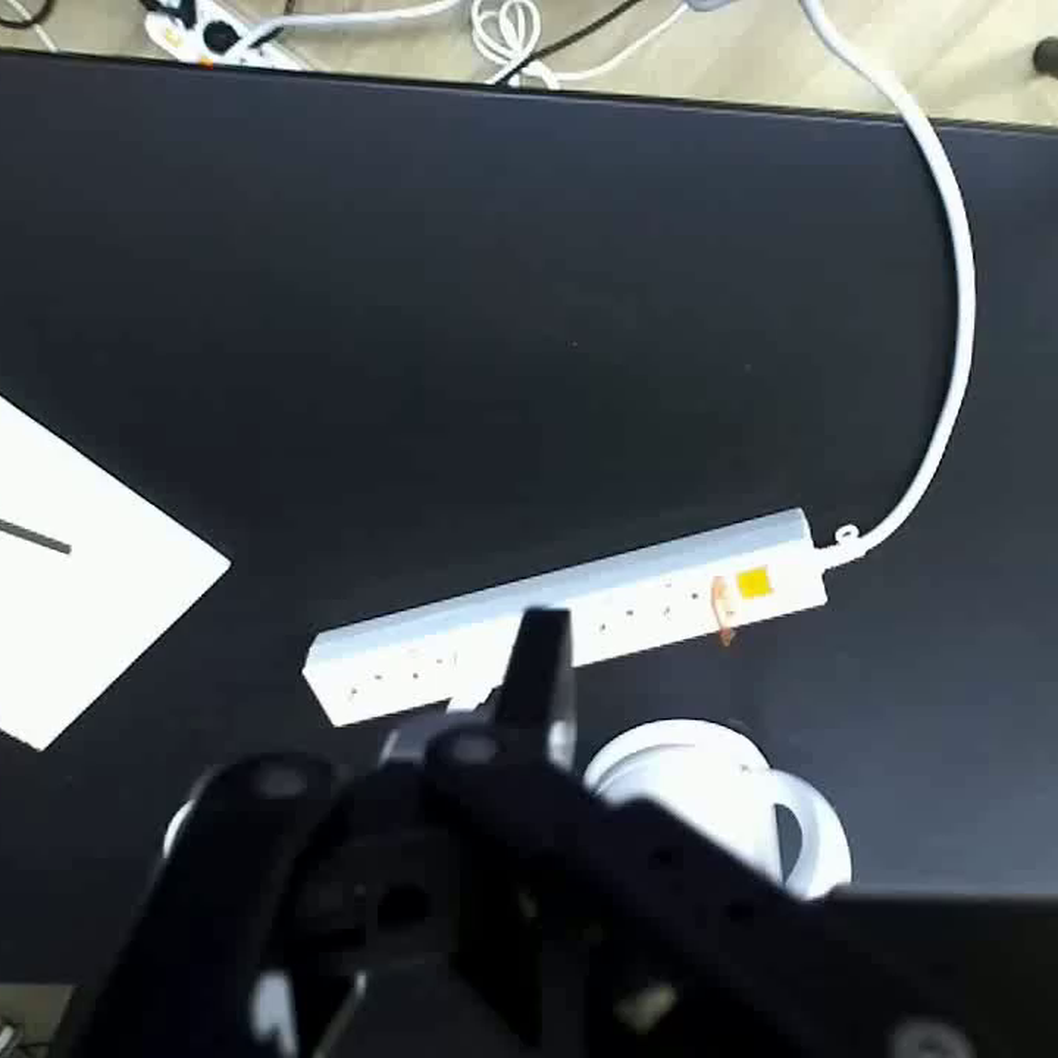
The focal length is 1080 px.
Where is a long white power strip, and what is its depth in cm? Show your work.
Position in the image: (728, 578)
Edges: (312, 688), (817, 556)
Apparent size = sqrt((817 - 312)^2 + (688 - 556)^2) = 522 px
Real size ≈ 32.4 cm
Depth = focal length * real size / apparent size = 1080 * 32.4 / 522 = 67.0 cm
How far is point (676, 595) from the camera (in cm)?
65.8
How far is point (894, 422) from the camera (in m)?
0.636
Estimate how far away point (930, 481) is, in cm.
65.6
